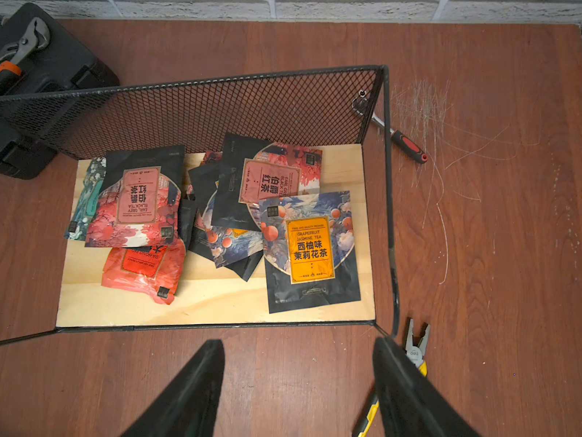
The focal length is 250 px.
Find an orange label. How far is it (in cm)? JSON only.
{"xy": [310, 249], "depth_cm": 21.4}
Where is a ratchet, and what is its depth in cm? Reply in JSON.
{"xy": [408, 146], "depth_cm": 39.2}
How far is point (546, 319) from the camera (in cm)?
35.4
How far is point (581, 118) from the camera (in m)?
0.405
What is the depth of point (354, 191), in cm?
22.8
